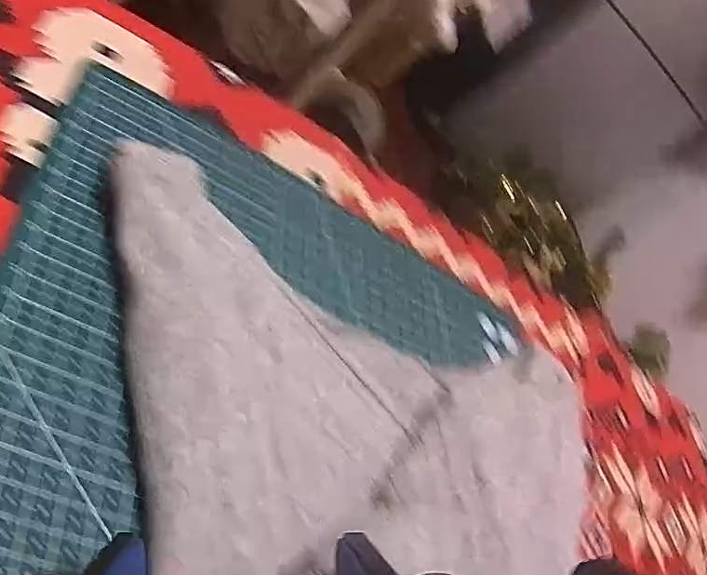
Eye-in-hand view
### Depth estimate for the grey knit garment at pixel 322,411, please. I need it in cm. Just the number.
24.6

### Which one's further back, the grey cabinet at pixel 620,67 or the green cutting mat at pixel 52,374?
grey cabinet

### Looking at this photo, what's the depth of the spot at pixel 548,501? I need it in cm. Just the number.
32.7

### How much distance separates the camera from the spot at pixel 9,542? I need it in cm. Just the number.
15.9

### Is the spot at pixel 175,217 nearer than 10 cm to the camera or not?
no

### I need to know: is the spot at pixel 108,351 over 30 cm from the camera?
no

